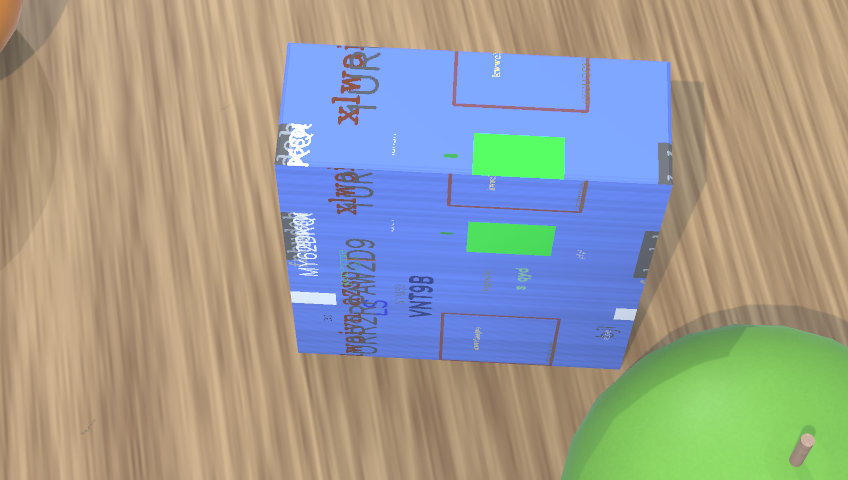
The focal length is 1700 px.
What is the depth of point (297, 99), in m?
0.33
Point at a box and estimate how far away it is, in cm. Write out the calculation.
Location: (470, 201)
Opposite edges: (279, 197), (663, 216)
Size in the image = √((663 − 279)² + (216 − 197)²) = 384 px
Physical size ≈ 7.6 cm
Distance = focal length × physical size ÷ size in the image = 1700 × 7.6 ÷ 384 = 33.6 cm
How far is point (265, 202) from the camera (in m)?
0.42
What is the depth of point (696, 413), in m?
0.32
